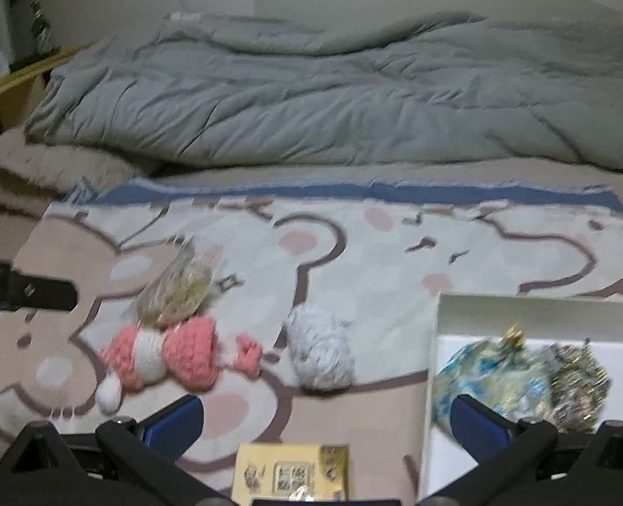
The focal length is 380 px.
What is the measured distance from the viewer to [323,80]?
2.382 feet

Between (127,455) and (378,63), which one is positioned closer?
(127,455)

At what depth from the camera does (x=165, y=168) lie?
768mm

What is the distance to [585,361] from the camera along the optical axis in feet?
0.727

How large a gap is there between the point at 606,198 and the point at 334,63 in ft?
2.071

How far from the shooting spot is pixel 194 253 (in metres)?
0.448

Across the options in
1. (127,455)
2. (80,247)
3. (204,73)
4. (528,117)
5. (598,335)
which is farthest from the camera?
(204,73)

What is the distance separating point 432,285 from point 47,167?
2.381 ft

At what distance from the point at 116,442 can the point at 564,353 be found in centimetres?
29.5

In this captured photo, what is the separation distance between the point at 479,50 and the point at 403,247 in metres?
0.667

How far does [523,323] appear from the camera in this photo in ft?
0.939

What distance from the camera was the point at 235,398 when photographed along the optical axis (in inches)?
11.28

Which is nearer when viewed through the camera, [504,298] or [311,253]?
[504,298]

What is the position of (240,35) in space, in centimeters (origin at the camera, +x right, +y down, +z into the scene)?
(-18.3, -55.7, 84.5)

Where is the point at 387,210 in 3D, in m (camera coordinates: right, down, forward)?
(0.095, -0.054, 0.473)

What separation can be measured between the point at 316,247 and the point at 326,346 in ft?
0.559

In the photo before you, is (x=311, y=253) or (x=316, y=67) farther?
(x=316, y=67)

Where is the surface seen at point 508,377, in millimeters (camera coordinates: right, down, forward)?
(142, 86, 238)

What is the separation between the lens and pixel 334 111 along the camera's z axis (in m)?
0.647

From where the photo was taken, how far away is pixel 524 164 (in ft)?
1.958

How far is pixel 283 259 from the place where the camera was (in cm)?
42.1

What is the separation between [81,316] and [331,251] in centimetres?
30.9

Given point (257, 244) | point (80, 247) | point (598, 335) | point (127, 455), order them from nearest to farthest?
point (127, 455)
point (598, 335)
point (257, 244)
point (80, 247)
